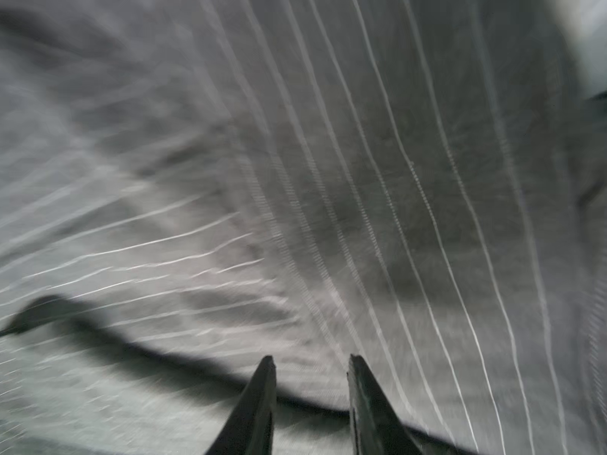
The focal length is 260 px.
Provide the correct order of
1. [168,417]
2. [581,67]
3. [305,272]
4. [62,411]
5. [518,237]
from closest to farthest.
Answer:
[581,67] → [518,237] → [305,272] → [168,417] → [62,411]

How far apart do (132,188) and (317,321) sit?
11.0 cm

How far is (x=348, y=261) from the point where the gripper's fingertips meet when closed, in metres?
0.04

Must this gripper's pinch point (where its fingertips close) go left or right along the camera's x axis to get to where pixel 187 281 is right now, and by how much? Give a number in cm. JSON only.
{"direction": "left", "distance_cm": 6.5}

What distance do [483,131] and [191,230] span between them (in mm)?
125

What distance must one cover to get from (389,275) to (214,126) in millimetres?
93

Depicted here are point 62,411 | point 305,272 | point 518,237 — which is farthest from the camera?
point 62,411

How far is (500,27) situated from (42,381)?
38.2 cm

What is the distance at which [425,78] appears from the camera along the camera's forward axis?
0.256 feet

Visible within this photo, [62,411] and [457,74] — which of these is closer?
[457,74]

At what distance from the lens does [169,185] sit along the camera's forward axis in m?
0.12

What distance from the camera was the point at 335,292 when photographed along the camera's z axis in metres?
0.12

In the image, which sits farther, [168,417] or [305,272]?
[168,417]

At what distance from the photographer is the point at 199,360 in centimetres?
17.4

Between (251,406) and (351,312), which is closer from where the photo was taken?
(251,406)

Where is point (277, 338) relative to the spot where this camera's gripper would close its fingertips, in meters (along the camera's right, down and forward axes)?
(-0.016, 0.010, 0.052)

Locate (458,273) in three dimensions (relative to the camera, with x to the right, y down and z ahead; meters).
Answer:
(0.063, 0.018, 0.103)

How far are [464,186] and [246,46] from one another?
8.8 centimetres

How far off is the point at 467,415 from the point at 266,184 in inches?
6.05

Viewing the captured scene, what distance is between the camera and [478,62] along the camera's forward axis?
0.07 m

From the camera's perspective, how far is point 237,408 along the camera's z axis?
0.225 feet

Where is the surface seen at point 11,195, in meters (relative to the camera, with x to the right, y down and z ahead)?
(-0.164, -0.017, 0.148)

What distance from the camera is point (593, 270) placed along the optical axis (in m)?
0.09

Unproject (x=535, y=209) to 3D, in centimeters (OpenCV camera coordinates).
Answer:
(8.0, -0.6, 8.5)

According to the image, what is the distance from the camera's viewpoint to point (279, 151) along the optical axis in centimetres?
10.0

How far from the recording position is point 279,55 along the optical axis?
0.281 ft

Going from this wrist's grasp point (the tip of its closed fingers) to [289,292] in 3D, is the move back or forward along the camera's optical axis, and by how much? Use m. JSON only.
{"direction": "forward", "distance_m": 0.035}
